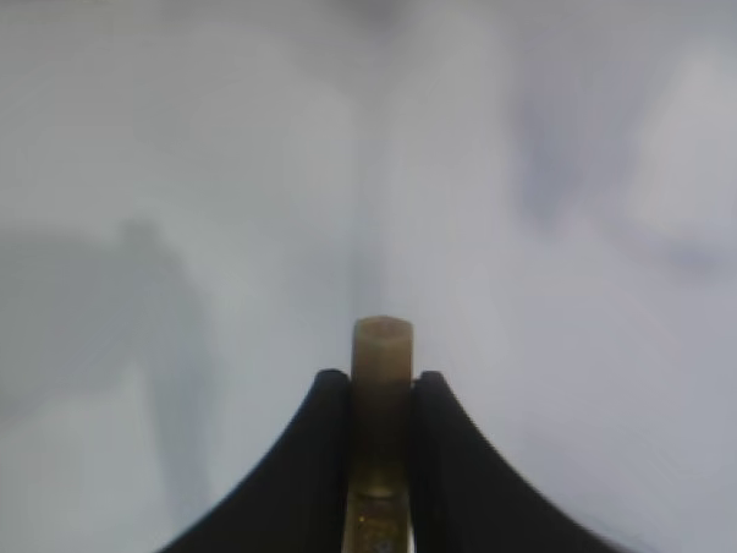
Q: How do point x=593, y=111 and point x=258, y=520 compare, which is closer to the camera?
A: point x=258, y=520
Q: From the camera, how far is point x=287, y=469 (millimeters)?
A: approx. 84 mm
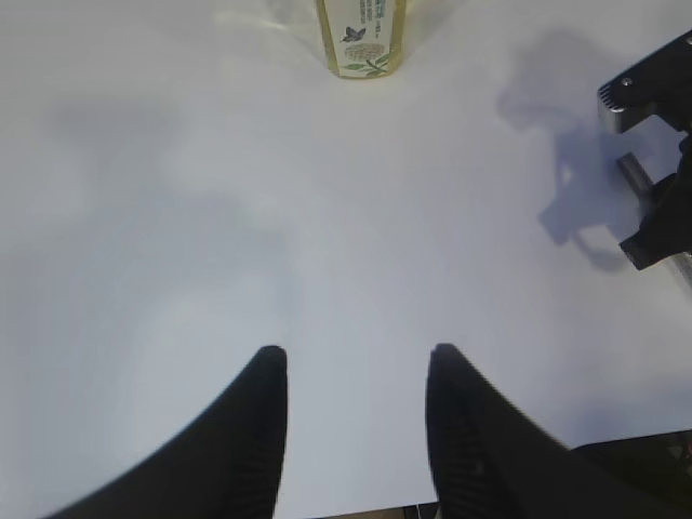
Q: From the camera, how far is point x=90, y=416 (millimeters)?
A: approx. 403 mm
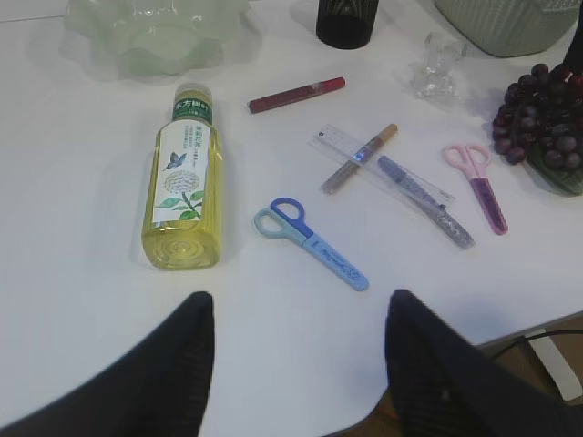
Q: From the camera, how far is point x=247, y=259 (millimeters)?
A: approx. 404 mm
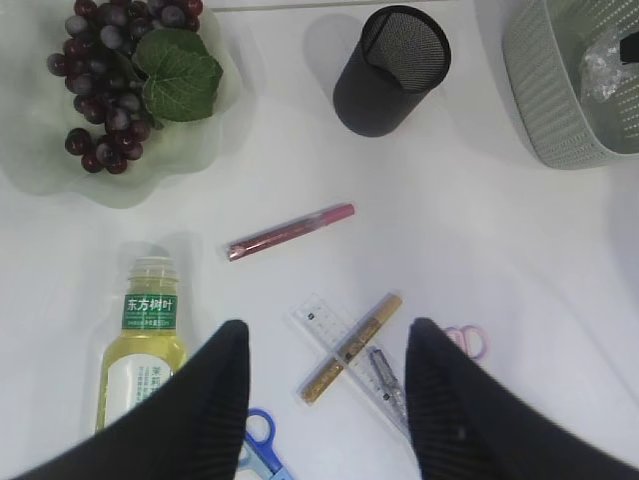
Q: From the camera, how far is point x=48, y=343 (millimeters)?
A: approx. 410 mm
